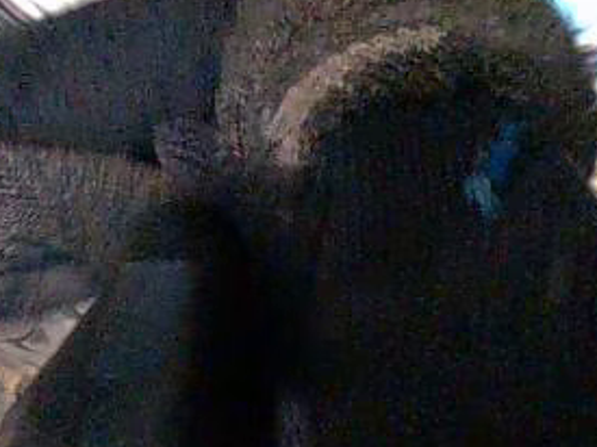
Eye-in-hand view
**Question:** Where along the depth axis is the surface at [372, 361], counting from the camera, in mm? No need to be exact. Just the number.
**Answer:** 64

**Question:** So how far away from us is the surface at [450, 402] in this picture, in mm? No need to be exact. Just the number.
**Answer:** 62

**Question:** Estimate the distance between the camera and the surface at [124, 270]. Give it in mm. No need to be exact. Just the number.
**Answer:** 72

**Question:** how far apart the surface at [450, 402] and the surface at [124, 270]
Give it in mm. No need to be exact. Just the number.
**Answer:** 28

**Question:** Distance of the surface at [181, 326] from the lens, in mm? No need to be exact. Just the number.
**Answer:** 66

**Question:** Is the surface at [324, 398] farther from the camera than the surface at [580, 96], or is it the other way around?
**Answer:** surface at [580, 96]

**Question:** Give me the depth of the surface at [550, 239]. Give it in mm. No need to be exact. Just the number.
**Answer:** 68

